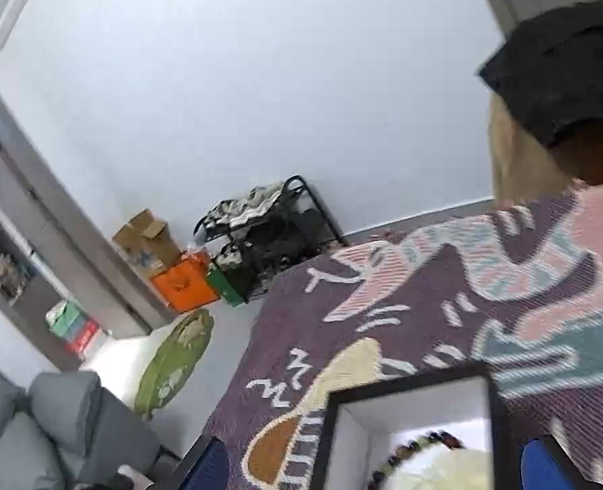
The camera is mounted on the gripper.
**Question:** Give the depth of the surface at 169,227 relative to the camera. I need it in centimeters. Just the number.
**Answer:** 247.4

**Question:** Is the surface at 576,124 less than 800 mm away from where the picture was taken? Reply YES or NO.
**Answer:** YES

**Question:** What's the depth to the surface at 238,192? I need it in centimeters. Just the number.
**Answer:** 211.8

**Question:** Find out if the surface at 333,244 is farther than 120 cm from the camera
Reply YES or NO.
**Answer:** YES

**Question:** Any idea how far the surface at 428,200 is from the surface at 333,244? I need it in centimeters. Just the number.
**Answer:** 50.7

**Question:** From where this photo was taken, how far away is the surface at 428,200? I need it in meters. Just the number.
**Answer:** 1.781

